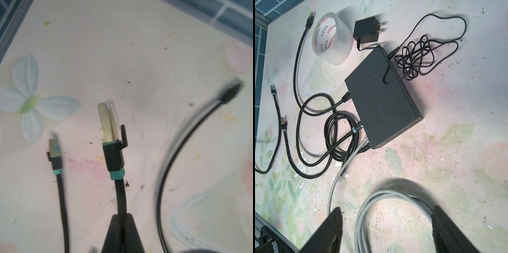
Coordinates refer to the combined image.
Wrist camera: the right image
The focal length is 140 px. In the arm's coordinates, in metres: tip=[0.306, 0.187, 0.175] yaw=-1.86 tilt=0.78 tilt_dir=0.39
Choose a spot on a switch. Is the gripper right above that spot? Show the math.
Switch: pixel (382, 98)
Where the gripper would land: (435, 175)
Error right in the image ≈ -0.080 m
Error up in the image ≈ 0.126 m
Image right, in the arm's axes = (cos(yaw), sin(yaw)) = (cos(-1.86), sin(-1.86)) = (-0.285, -0.958)
Image up, in the arm's axes = (-sin(yaw), cos(yaw)) = (0.958, -0.285)
Move = error right * image right + error up * image up = -0.080 * (-0.285, -0.958) + 0.126 * (0.958, -0.285) = (0.144, 0.041) m
Goal = tip + move = (0.306, 0.187) + (0.144, 0.041) = (0.450, 0.228) m
Length of the move = sqrt(0.144^2 + 0.041^2) = 0.150 m
Lined up (within 0.02 m)? 0.150 >= 0.02, so no
